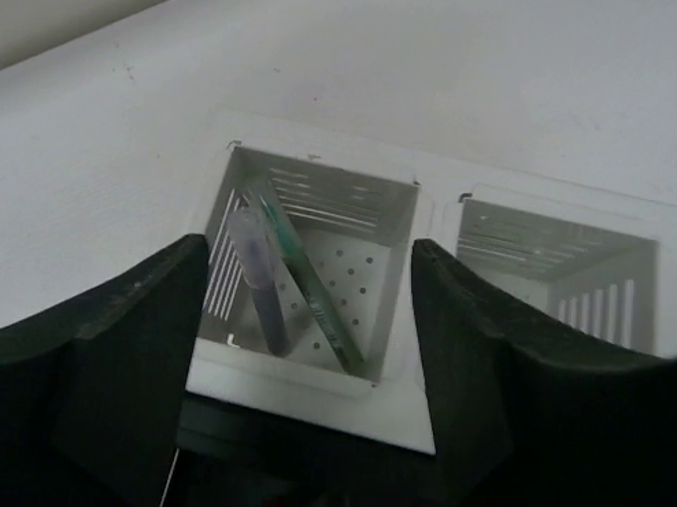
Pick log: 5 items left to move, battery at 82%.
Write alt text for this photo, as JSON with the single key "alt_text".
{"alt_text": "Two pens lie in a white slotted bin between dark gripper fingers, with a second white bin to the right."}
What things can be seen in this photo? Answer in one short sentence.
Two white bins, a green pen, a purplish pen, a white surface and two dark gripper fingers are in view.
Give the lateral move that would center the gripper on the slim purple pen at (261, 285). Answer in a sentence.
Laterally, the slim purple pen at (261, 285) lies away from the gripper tips by 2.2 centimeters to the left.
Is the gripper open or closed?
It is open
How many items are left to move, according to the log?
5 items
